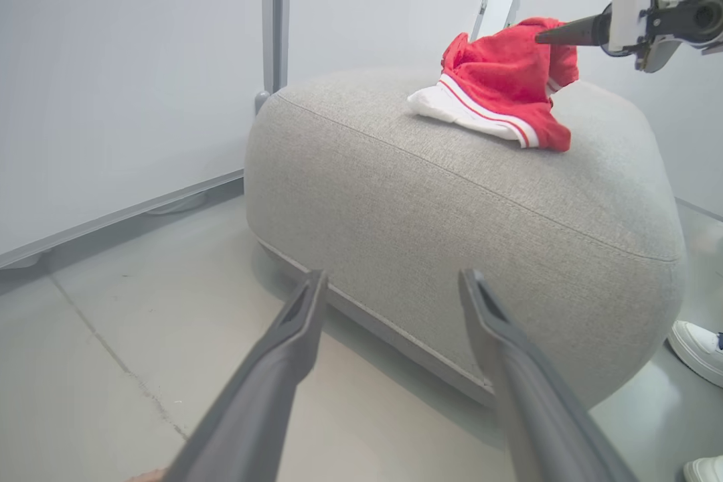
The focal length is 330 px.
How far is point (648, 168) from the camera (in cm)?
40.5
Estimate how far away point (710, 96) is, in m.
1.030
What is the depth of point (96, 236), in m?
0.615
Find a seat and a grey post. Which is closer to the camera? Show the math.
Seat: pixel (472, 221), depth: about 31.7 cm
Grey post: pixel (274, 47), depth: about 69.2 cm
Depths: 31.7 < 69.2
Answer: seat
